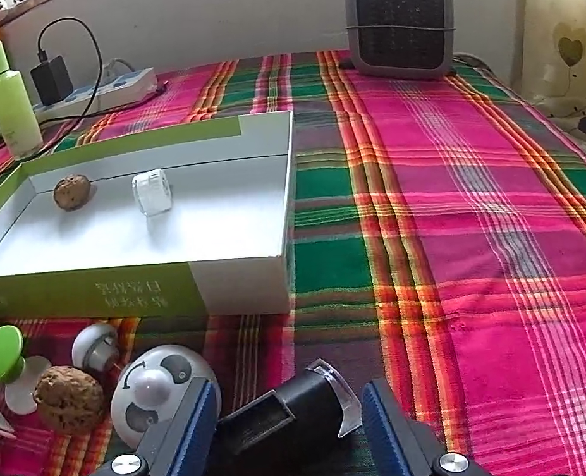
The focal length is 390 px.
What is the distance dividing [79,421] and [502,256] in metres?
0.21

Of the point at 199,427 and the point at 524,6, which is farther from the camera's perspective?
the point at 524,6

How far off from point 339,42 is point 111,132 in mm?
408

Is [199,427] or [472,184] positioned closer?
[199,427]

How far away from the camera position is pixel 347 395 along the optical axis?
12.1 cm

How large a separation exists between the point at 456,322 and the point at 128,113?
40.8cm

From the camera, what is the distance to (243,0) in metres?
0.55

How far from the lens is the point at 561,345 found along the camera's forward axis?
5.46 inches

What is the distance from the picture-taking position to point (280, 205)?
9.08 inches

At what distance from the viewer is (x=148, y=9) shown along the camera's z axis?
0.55 m

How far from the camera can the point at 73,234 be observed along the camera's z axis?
23.9 cm

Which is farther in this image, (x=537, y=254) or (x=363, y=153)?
(x=363, y=153)

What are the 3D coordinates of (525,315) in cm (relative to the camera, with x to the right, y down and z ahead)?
(10.8, 3.2, 15.4)

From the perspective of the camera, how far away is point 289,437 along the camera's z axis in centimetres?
10.9

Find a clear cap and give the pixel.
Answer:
(348, 404)

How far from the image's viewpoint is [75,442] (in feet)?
0.42

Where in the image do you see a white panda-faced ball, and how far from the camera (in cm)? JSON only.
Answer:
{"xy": [161, 392], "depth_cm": 12.4}

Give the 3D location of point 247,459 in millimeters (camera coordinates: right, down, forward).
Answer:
(-14, 67, 104)

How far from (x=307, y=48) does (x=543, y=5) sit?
16.33 inches

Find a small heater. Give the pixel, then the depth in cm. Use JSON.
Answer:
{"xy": [399, 22], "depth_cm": 36.1}
